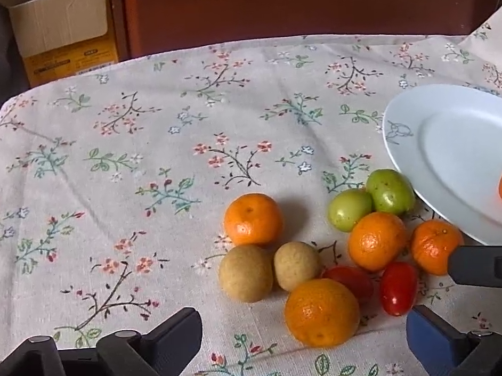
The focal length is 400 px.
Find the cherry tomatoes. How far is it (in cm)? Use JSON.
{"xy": [397, 287], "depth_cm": 19.8}
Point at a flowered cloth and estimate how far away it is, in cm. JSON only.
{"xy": [103, 180], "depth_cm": 24.3}
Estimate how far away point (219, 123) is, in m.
0.293
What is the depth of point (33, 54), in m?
0.369
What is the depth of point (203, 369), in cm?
17.2
